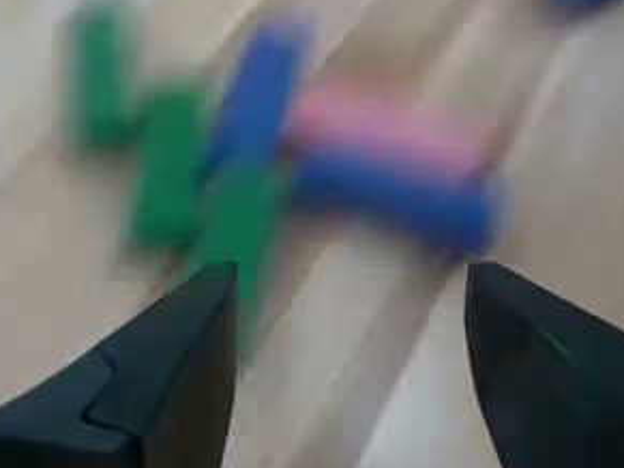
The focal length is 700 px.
[request] Moving from the blue block at [447, 213] to the pink block at [342, 117], does the horizontal pixel coordinate increase? Return JSON.
[reply] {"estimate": "no"}
[request] Is the green block at [166, 222] closer to the image's right edge than to its left edge? Return JSON.
[reply] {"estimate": "no"}
[request] Does a push to the right in the image carry the blue block at [447, 213] away from or toward the green block at [166, 222]? Return JSON.
[reply] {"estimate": "away from"}
[request] If objects in the photo were listed from top to bottom, which of the pink block at [342, 117] or the green block at [166, 222] would come earlier? Return JSON.
[reply] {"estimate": "the pink block"}
